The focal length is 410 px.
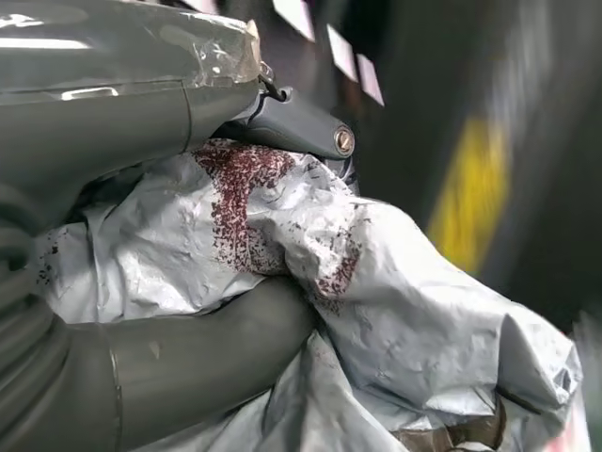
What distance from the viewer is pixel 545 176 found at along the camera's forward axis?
0.19 meters

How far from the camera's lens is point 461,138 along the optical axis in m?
0.20

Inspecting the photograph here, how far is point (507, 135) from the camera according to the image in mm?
194

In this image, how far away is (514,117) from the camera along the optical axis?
0.629 feet

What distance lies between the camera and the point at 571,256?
190 mm

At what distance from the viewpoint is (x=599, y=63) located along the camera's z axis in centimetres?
17.4

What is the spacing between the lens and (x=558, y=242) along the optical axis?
0.628 ft
